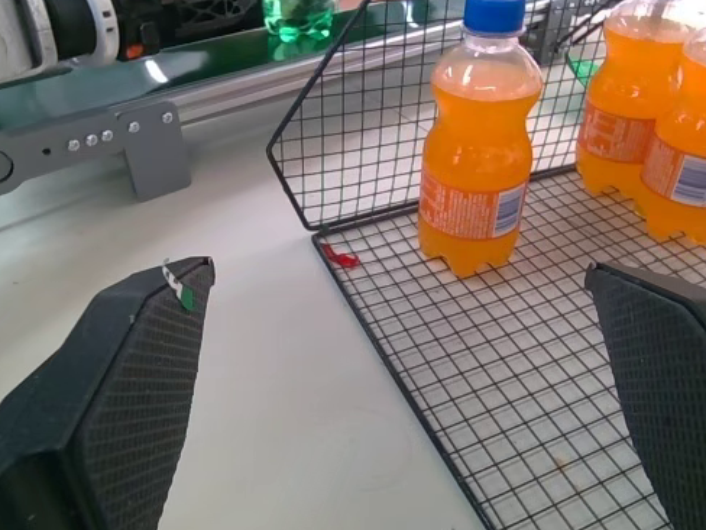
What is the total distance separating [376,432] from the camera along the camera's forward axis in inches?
10.59

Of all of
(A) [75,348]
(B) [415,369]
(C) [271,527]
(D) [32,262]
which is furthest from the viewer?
(D) [32,262]

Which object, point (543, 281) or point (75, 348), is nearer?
point (75, 348)

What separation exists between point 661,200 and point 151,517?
14.28 inches

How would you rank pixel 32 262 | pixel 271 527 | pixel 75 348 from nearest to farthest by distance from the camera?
1. pixel 75 348
2. pixel 271 527
3. pixel 32 262

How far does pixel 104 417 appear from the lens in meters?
0.063

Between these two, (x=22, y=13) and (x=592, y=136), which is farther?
(x=592, y=136)

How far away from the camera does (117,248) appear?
0.377m

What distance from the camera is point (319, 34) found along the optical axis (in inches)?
19.31

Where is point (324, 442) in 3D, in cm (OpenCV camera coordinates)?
(-1.3, 8.1, 26.5)

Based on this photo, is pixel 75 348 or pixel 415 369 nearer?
pixel 75 348

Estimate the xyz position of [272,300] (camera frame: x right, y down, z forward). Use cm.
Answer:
(-4.7, 2.1, 33.7)

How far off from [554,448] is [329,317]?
0.440 feet

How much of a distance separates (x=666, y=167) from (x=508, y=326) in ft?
0.470

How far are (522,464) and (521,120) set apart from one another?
0.553 ft

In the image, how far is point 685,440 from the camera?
7.4 centimetres

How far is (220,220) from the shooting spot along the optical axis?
1.309 feet

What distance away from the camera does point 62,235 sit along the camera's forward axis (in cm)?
38.8

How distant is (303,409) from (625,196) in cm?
27.7

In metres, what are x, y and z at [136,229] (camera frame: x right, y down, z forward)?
(-0.149, -0.024, 0.392)

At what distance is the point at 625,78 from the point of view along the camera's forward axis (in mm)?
362

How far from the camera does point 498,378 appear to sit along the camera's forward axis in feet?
0.956
